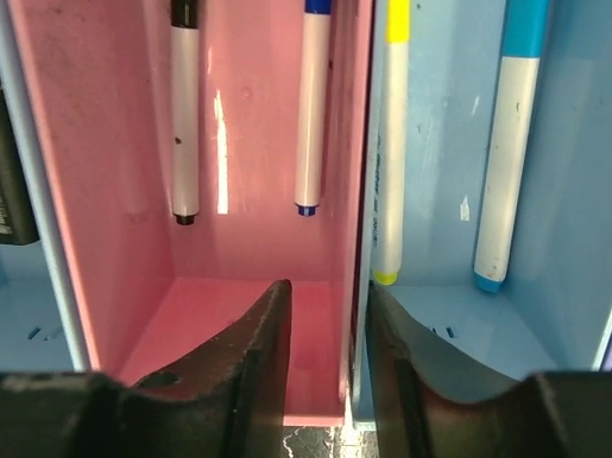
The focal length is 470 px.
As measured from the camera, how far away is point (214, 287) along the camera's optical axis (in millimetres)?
197

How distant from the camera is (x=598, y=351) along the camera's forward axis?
13.0cm

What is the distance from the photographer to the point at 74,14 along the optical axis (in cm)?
11.9

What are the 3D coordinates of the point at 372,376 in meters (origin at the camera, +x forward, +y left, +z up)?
(0.128, -0.019, -0.041)

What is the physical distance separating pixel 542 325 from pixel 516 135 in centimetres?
6.9

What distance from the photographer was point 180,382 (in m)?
0.08

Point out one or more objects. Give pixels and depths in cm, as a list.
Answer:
- light-blue bin (588, 217): 13.4 cm
- yellow-topped stick (392, 146): 17.4 cm
- pink bin (77, 217): 12.4 cm

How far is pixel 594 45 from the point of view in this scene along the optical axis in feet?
0.43

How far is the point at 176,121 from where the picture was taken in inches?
6.70

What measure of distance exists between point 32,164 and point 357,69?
0.253 ft

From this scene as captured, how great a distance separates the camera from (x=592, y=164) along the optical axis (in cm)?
13.2

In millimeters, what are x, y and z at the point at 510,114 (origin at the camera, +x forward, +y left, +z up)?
(165, -74, 42)

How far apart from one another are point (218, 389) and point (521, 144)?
145mm

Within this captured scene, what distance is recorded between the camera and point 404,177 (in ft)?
0.60

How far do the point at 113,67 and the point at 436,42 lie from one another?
0.11 m

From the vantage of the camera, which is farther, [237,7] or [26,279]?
[26,279]

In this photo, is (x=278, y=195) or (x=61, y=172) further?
(x=278, y=195)

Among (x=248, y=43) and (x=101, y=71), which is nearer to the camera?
(x=101, y=71)
